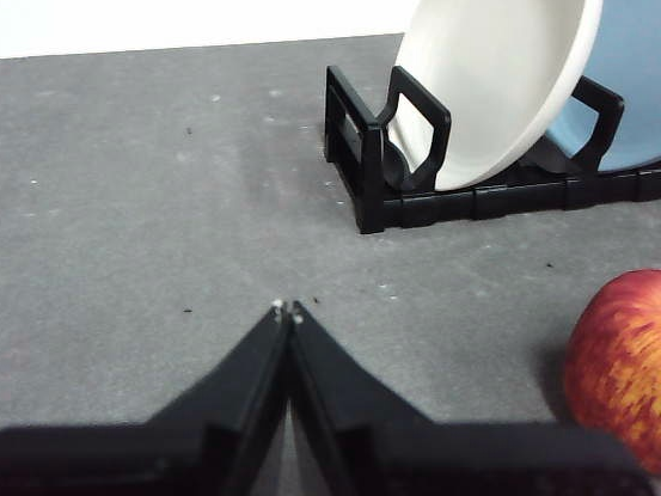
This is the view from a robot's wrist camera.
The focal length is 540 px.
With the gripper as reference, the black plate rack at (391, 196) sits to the right.
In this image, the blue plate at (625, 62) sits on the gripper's right.
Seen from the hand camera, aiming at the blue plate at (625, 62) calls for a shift up.
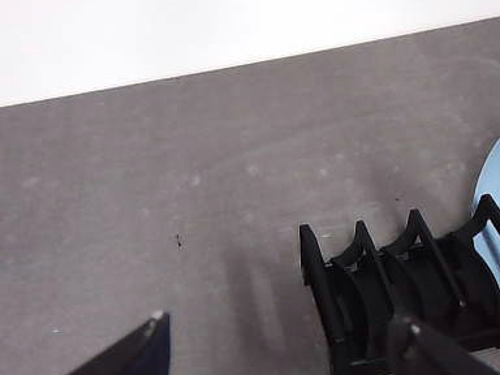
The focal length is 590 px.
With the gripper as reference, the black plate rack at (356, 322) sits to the right.
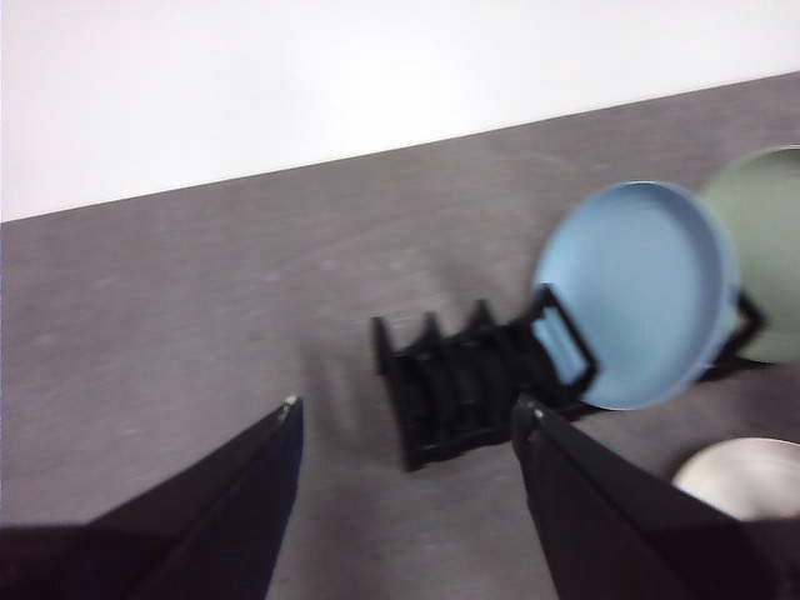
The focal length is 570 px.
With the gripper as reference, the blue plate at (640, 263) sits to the right.
